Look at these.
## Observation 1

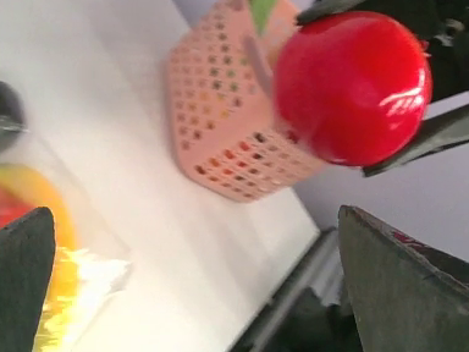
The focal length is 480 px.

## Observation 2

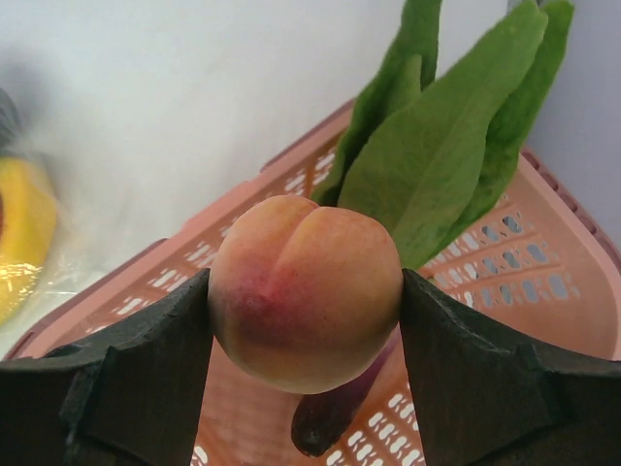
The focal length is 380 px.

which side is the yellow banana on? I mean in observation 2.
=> left
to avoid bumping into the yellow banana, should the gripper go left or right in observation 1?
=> right
